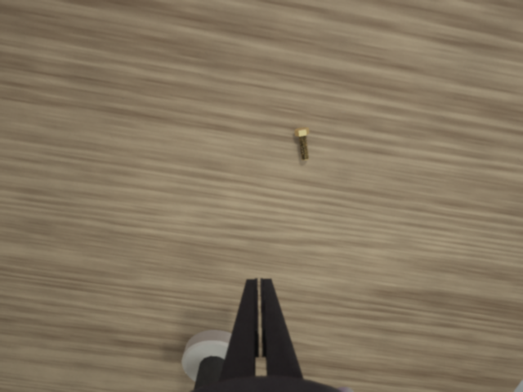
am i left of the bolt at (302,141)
yep
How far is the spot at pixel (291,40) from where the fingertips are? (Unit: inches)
9 inches
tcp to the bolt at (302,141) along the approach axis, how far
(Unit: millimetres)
186 millimetres
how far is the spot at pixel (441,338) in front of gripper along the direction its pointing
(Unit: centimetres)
19 centimetres
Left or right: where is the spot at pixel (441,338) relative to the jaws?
right
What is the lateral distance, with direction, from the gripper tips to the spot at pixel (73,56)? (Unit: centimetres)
17 centimetres left
